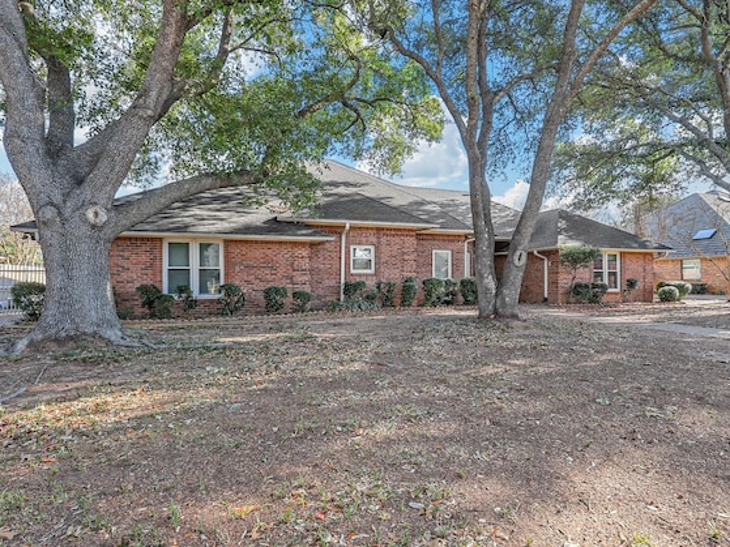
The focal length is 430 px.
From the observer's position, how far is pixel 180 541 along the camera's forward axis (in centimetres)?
220

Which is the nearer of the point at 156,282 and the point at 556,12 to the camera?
the point at 556,12

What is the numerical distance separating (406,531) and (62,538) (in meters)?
1.79

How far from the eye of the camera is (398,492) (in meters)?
2.62

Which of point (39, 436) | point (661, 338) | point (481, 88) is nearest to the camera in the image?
point (39, 436)

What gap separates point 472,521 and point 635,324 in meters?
9.84

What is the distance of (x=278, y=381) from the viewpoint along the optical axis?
197 inches

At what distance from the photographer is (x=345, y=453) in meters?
3.13

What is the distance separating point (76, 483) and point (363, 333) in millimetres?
5877

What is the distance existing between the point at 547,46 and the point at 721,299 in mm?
16147

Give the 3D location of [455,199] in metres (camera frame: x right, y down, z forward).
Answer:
(4.38, -3.60, 20.49)

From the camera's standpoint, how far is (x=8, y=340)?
26.6 ft

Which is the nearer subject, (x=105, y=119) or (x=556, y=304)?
(x=105, y=119)

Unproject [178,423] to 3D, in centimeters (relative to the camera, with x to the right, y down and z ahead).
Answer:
(-162, 131, 378)

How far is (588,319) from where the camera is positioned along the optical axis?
11133mm

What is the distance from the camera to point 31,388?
495 centimetres

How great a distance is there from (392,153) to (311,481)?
13322 millimetres

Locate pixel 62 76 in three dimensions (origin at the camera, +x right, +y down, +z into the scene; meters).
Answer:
(-5.90, -3.85, 8.60)

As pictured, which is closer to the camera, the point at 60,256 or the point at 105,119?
the point at 60,256

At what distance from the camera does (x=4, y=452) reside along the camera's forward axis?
11.0 ft

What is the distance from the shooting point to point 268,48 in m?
11.1

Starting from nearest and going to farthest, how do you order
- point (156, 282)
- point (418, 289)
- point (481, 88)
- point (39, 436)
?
point (39, 436) < point (481, 88) < point (156, 282) < point (418, 289)

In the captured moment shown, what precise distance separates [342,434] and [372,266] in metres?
11.2
